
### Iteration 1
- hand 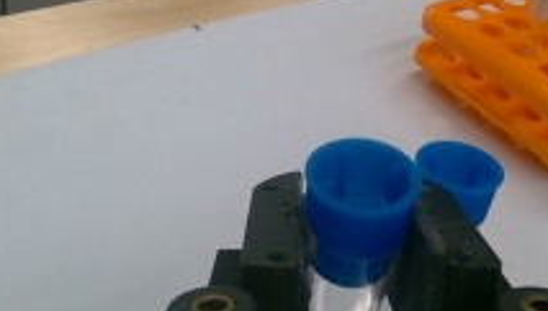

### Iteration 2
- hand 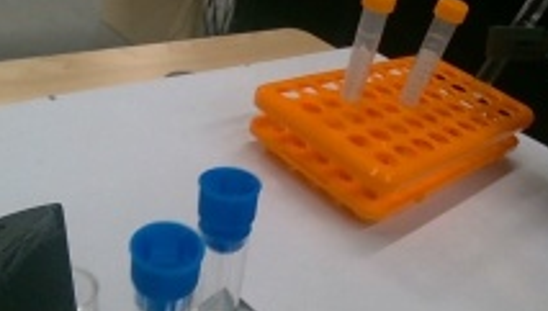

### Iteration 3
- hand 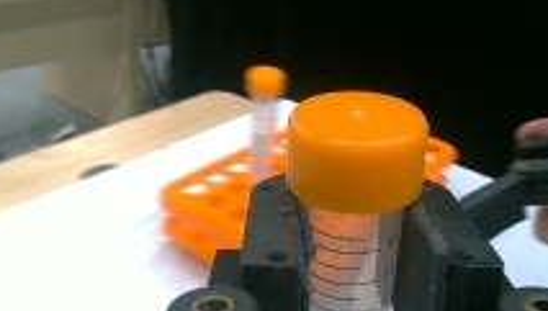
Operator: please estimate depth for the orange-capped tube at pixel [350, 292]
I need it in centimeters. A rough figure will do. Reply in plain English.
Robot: It's roughly 10 centimetres from the lens.
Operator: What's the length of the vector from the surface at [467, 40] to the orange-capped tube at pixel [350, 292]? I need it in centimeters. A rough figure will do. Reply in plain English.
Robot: I get 110 centimetres.
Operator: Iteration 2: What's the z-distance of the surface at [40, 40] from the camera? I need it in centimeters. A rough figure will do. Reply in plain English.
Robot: It's roughly 205 centimetres from the lens.
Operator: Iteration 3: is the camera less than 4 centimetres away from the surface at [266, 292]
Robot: no
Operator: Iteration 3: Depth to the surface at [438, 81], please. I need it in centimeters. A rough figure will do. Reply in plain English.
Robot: The surface at [438, 81] sits about 117 centimetres away.
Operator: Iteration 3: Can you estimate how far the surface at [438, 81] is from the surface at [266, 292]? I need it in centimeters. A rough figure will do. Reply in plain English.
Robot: Around 115 centimetres, point to point.
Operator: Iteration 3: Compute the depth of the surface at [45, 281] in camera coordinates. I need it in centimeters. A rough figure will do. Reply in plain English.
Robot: That's 35 centimetres.
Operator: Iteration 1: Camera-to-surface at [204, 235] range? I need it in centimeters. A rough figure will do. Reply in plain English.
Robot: The camera is 25 centimetres from the surface at [204, 235].
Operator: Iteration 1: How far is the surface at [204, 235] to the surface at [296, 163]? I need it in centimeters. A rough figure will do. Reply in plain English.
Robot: Around 7 centimetres, point to point.
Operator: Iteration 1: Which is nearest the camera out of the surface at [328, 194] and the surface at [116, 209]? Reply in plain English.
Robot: Pretty sure it's the surface at [328, 194].
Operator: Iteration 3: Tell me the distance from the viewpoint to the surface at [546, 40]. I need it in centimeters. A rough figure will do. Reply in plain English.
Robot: 99 centimetres or so.
